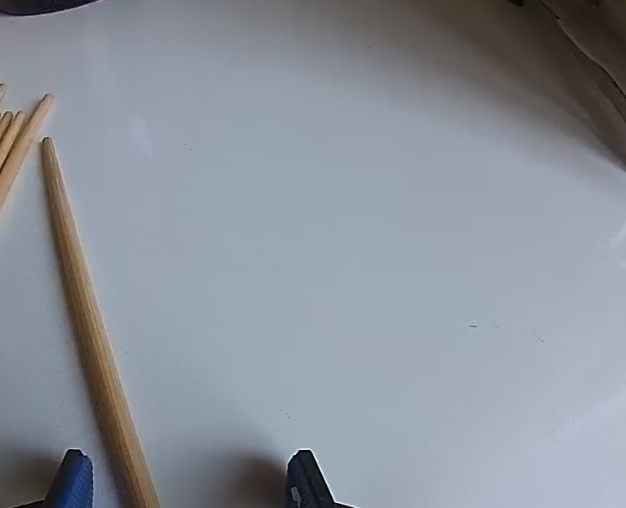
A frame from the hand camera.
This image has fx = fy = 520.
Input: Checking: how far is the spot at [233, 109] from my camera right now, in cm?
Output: 21.3 centimeters
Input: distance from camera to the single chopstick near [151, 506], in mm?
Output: 110 millimeters
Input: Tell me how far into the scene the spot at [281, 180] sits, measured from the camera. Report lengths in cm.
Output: 18.8 centimeters
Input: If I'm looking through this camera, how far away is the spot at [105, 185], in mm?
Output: 175 millimeters
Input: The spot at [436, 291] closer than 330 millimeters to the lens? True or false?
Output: True
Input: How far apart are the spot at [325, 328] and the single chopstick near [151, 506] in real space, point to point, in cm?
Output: 7.1 centimeters
